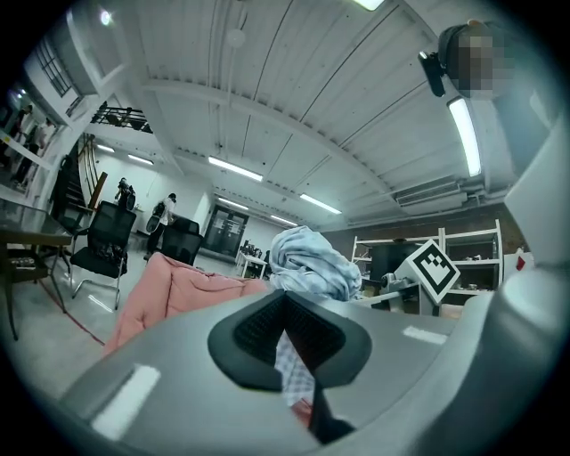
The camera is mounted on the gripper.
Which is farther away in this picture, the surface at (393, 150) or the surface at (247, 232)? Answer: the surface at (247, 232)
depth from camera for the surface at (378, 136) Answer: ~5.0 feet
Give me the range from the camera to the surface at (234, 283). Answer: ~2.3 feet
What distance is the surface at (322, 181) from the camera at? Answer: ~9.9 feet
